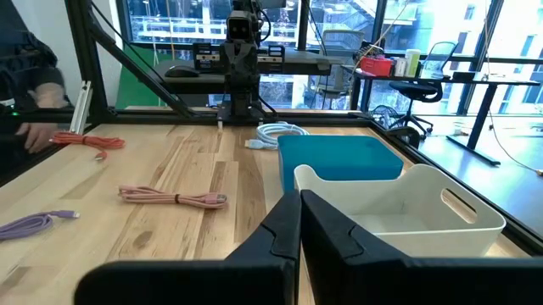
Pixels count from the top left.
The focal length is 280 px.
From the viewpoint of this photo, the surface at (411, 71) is two hundred twenty-seven centimetres away.
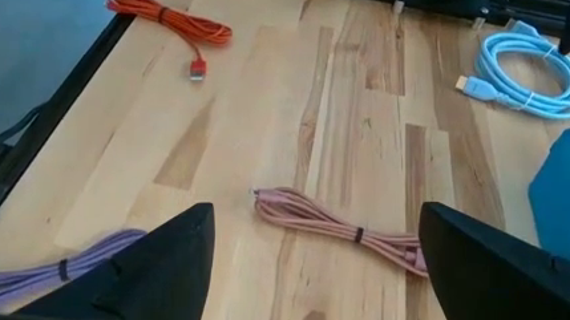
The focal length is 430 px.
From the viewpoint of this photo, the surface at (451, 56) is fifty-one centimetres away.
